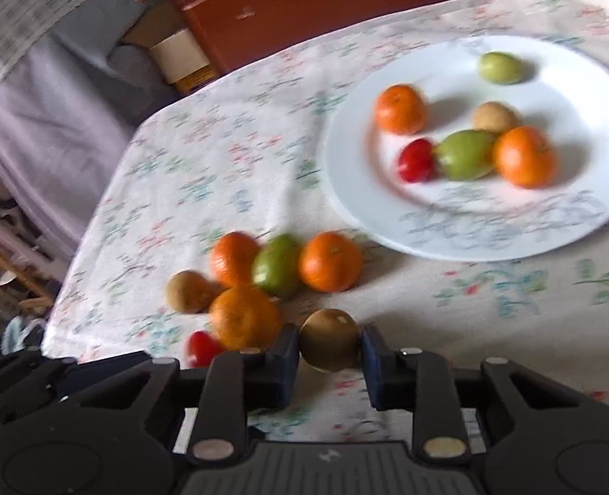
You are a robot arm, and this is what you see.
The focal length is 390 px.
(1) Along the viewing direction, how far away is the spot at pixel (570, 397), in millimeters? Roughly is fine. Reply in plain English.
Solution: That's 63 mm.
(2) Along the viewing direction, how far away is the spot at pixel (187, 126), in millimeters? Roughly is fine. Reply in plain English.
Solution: That's 403 mm.
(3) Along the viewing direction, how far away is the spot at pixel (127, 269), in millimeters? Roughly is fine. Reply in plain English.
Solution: That's 295 mm.
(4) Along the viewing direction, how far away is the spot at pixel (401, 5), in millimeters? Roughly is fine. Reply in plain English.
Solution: That's 326 mm.
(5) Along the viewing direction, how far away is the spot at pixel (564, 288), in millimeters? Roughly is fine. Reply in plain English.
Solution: That's 145 mm.
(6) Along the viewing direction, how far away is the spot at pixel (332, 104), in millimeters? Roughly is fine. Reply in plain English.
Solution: That's 303 mm.
